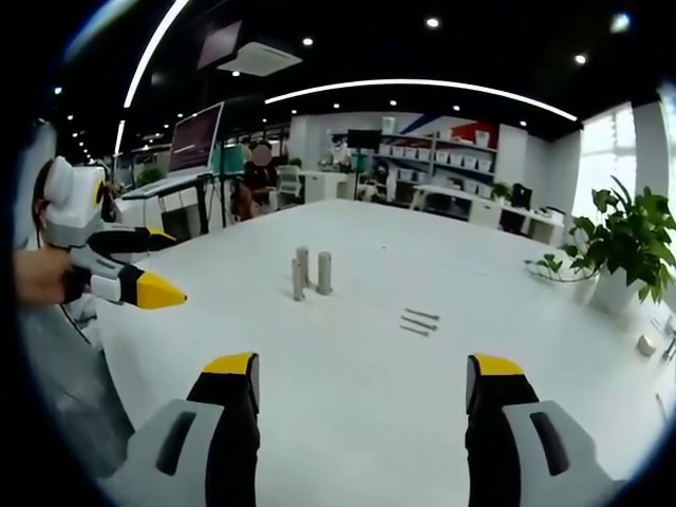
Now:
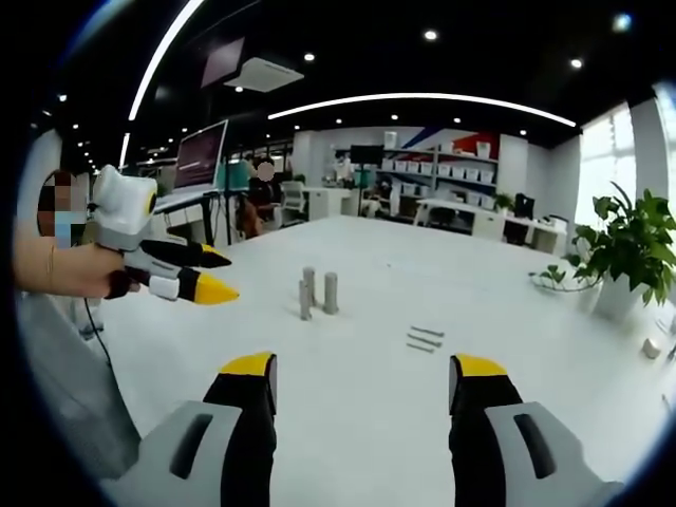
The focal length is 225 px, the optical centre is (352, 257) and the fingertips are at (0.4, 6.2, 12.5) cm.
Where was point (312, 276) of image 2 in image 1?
[305, 255]
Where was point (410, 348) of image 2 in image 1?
[404, 331]
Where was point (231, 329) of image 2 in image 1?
[223, 312]
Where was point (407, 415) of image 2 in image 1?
[402, 400]
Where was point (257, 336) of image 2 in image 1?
[248, 320]
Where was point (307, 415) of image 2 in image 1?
[300, 399]
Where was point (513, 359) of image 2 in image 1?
[512, 346]
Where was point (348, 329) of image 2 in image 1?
[341, 309]
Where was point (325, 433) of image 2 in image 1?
[319, 417]
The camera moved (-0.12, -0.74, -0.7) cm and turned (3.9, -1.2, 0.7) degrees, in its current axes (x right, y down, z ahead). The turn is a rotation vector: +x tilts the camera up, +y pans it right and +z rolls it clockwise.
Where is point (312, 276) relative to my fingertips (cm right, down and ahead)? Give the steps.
Match in image 1: (305, 255)
Lens distortion: small
Corrected for the turn = (305, 255) rotated by (-3.9, 1.2, -0.7) degrees = (310, 271)
Parallax in y = 271 − 276 = -5 px, too small to triangulate
Estimated depth ≈ 35.4 cm
Right of the camera = (x − centre x) × depth / focal length = (312 − 352) × 35.4 / 225 = -6.3 cm
Down from the camera = (y − centre y) × depth / focal length = (276 − 257) × 35.4 / 225 = 3.0 cm
Offset = (right, down, depth) − fingertips = (-6.3, 3.0, 35.4) − (0.4, 6.2, 12.5) = (-6.7, -3.2, 22.9) cm
Between the fingers? no
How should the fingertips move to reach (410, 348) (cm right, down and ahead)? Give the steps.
Match in image 1: (404, 331)
Lens distortion: small
Corrected for the turn = (404, 331) rotated by (-3.9, 1.2, -0.7) degrees = (411, 348)
Parallax in x = 411 − 410 = 1 px, too small to triangulate
Estimated depth ≈ 27.9 cm
Right of the camera ≈ 7.8 cm
Down from the camera ≈ 12.3 cm
Offset = (right, down, depth) − fingertips = (7.8, 12.3, 27.9) − (0.4, 6.2, 12.5) = (7.4, 6.1, 15.4) cm
Between the fingers? no
